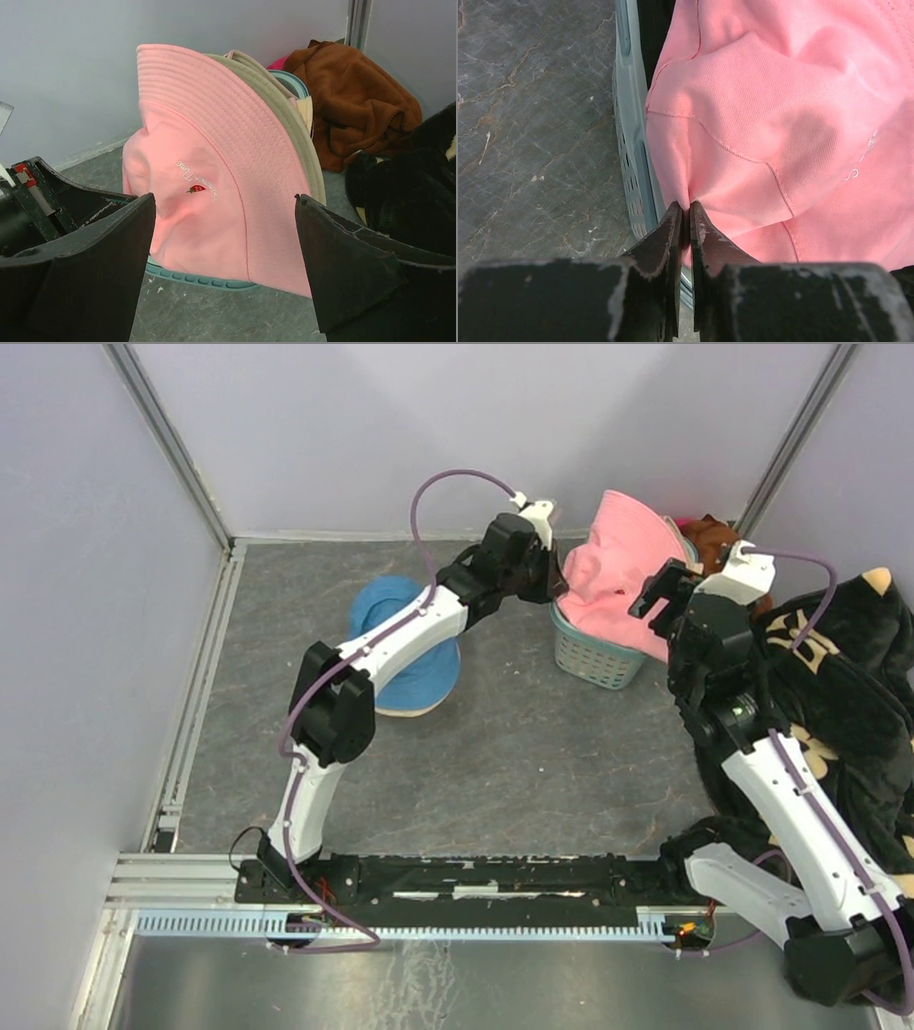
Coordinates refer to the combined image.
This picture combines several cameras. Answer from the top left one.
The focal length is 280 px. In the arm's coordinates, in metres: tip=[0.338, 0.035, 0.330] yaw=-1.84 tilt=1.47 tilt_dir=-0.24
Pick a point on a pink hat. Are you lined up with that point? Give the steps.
Pink hat: at (213, 178)
Going straight down, the gripper lands at: (261, 257)
Offset right in the picture ≈ -0.033 m
Offset up in the picture ≈ 0.067 m
Picture right, in the arm's axes = (cos(yaw), sin(yaw)) = (cos(-1.84), sin(-1.84)) = (-0.266, -0.964)
Picture up, in the arm's axes = (-sin(yaw), cos(yaw)) = (0.964, -0.266)
Move = offset right × picture right + offset up × picture up = -0.033 × (-0.266, -0.964) + 0.067 × (0.964, -0.266) = (0.073, 0.014) m
Goal = tip + move = (0.338, 0.035) + (0.073, 0.014) = (0.411, 0.049) m
Length of the move = √(0.073² + 0.014²) = 0.074 m
Lined up (within 0.02 m)? 0.074 ≥ 0.02, so no
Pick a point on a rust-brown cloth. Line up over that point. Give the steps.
Rust-brown cloth: at (353, 100)
Going straight down, the gripper lands at: (261, 257)
Offset right in the picture ≈ 0.154 m
Offset up in the picture ≈ 0.292 m
Picture right, in the arm's axes = (cos(yaw), sin(yaw)) = (cos(-1.84), sin(-1.84)) = (-0.266, -0.964)
Picture up, in the arm's axes = (-sin(yaw), cos(yaw)) = (0.964, -0.266)
Move = offset right × picture right + offset up × picture up = 0.154 × (-0.266, -0.964) + 0.292 × (0.964, -0.266) = (0.241, -0.226) m
Goal = tip + move = (0.338, 0.035) + (0.241, -0.226) = (0.579, -0.191) m
Length of the move = √(0.241² + (-0.226)²) = 0.330 m
Lined up already (within 0.02 m)? 0.330 ≥ 0.02, so no
